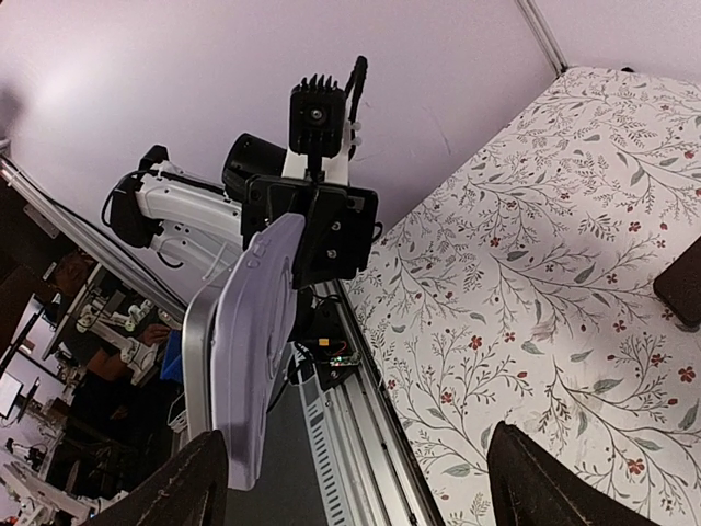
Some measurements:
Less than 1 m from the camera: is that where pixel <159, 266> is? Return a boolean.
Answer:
True
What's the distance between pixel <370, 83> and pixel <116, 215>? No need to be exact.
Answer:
0.51 m
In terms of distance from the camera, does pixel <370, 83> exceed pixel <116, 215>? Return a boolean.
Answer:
True
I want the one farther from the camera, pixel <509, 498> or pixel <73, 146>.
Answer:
Pixel <73, 146>
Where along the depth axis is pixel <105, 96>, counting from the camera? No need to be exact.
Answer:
0.54 m
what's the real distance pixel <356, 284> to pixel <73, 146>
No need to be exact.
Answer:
0.62 m
